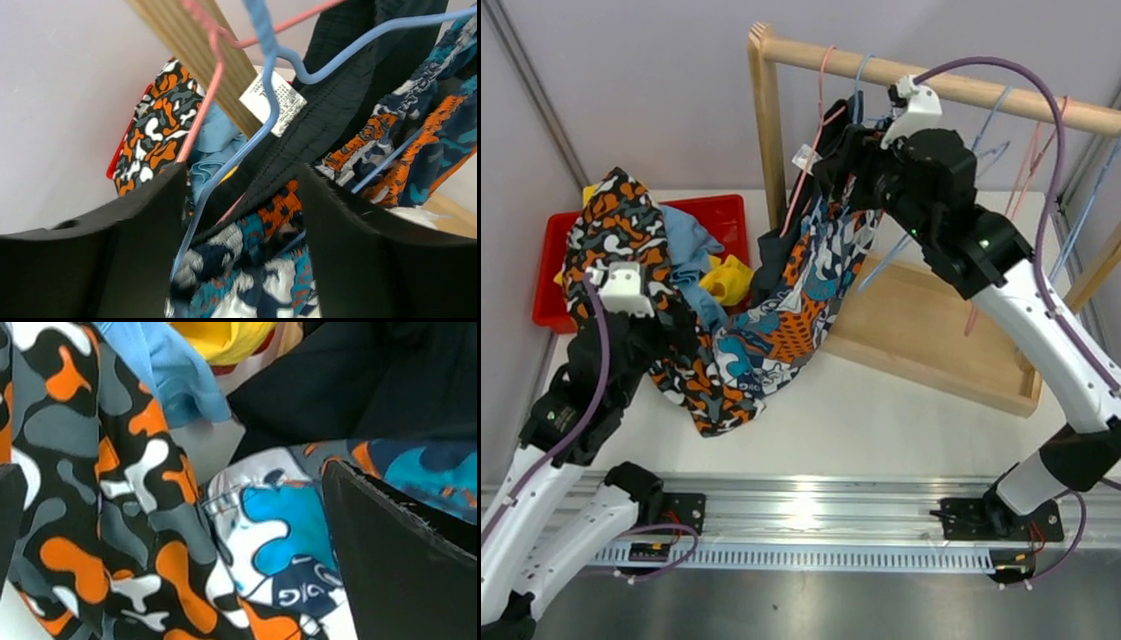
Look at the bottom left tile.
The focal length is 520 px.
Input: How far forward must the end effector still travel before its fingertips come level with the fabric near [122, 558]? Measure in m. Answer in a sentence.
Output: For the fingertips to be even with the fabric near [122, 558], the arm must advance 0.047 m.
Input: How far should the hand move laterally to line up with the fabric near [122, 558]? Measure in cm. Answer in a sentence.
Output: The side-to-side move that centers the gripper on the fabric near [122, 558] is 2.9 cm to the left.
